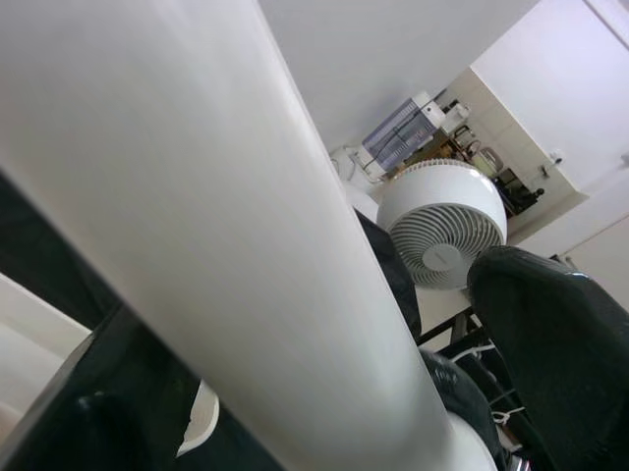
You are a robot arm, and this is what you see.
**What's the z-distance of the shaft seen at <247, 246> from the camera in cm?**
5.6 cm

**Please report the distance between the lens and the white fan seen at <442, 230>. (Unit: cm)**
85.0 cm

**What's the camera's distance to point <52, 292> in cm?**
27.5 cm

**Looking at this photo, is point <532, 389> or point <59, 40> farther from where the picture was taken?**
point <532, 389>

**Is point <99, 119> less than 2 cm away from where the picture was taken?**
nope

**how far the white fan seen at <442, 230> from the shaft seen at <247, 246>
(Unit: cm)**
84.2 cm

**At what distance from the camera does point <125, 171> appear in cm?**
5.2 cm

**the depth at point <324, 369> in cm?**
6.0 cm

